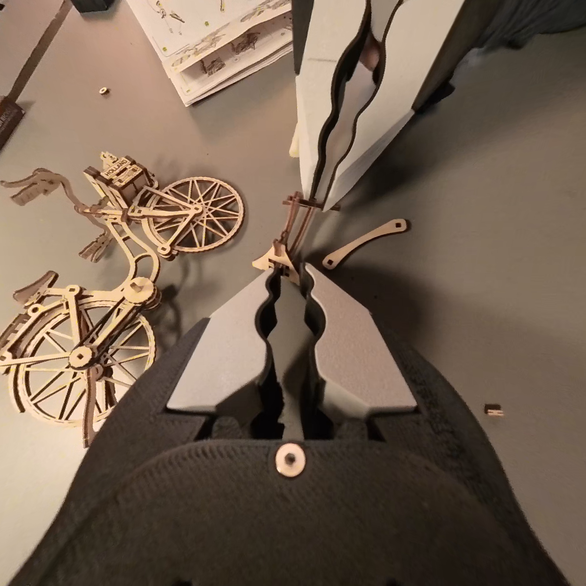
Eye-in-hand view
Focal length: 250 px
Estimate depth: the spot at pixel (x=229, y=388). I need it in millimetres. 68 millimetres
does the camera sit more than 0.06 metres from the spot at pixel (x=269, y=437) Yes
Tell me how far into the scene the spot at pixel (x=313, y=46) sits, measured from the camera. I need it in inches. 5 inches
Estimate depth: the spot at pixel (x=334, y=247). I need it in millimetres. 159 millimetres
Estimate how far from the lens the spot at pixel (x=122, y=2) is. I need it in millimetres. 331 millimetres
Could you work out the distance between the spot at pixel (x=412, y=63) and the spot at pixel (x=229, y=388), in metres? 0.16 metres
